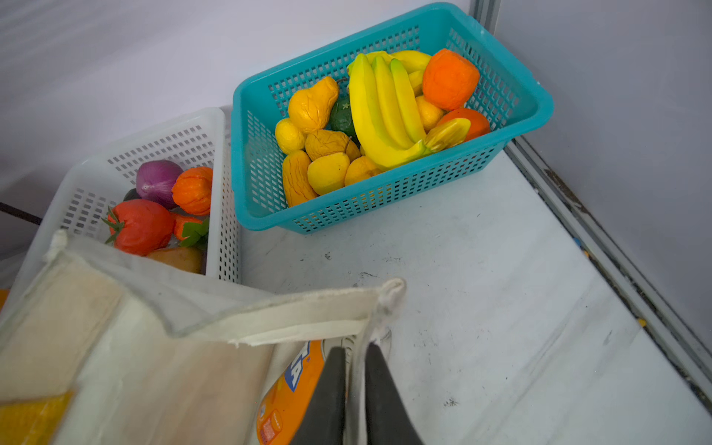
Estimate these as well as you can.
If you push the purple onion near (157, 175) sideways from its left side, as seen from the camera, does it move away from the gripper or toward the gripper? toward the gripper
In the camera view, which side of the purple onion near (157, 175), right or left, faces away from the gripper? left
